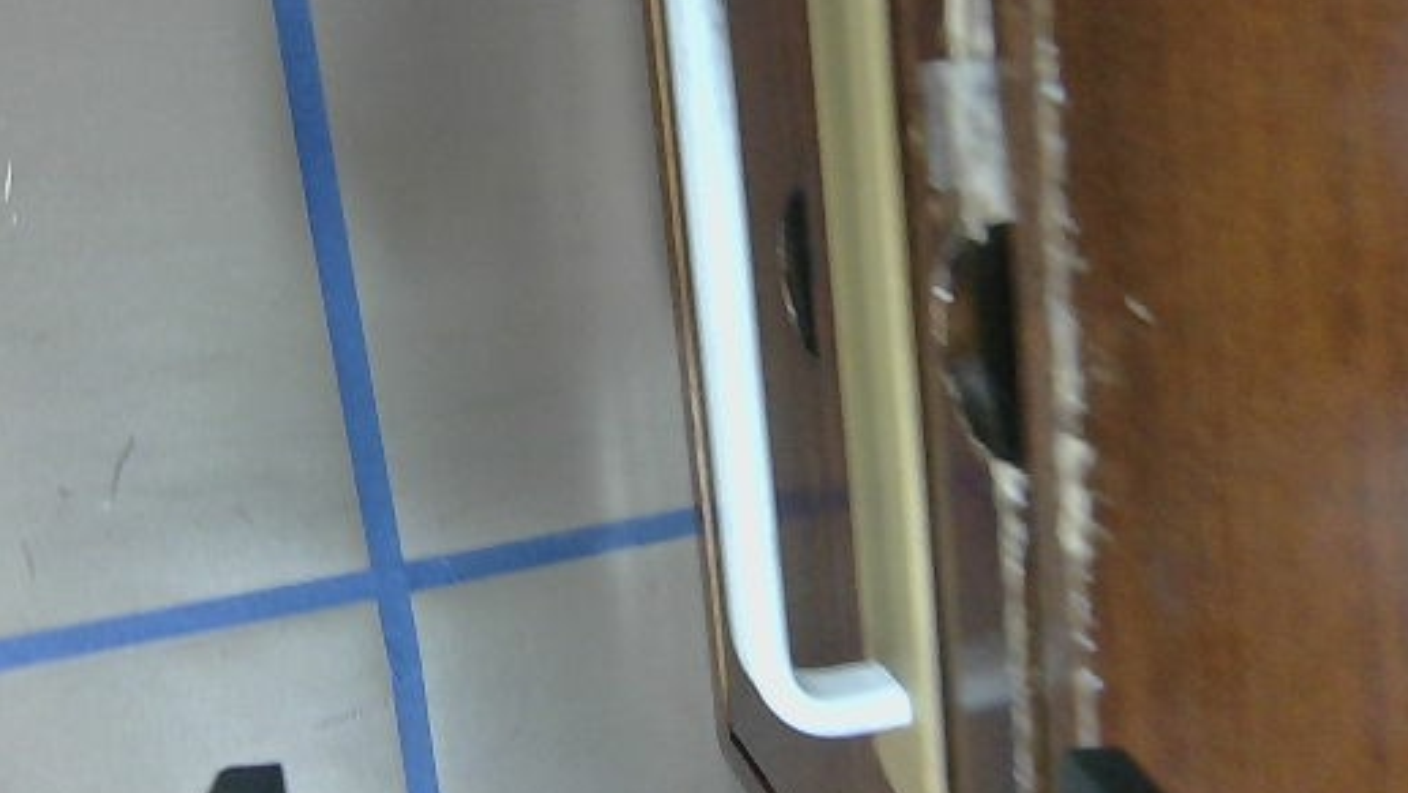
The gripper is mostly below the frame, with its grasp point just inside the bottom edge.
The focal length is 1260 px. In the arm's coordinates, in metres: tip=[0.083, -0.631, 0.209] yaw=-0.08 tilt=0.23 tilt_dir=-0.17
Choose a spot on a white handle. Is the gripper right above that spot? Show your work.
White handle: pixel (851, 696)
Where the gripper would land: (437, 426)
Gap right in the picture: about 0.058 m
Gap up in the picture: about -0.023 m
Picture right, in the arm's axes = (cos(yaw), sin(yaw)) = (cos(-0.08), sin(-0.08)) = (0.997, -0.080)
Picture up, in the arm's axes = (-sin(yaw), cos(yaw)) = (0.080, 0.997)
Move = gap right * picture right + gap up * picture up = 0.058 * (0.997, -0.080) + (-0.023) * (0.080, 0.997) = (0.056, -0.028) m
Target = tip + move = (0.083, -0.631) + (0.056, -0.028) = (0.139, -0.659) m
Distance to move = sqrt(0.056^2 + (-0.028)^2) = 0.063 m
Lined up (within 0.02 m)? 0.063 >= 0.02, so no
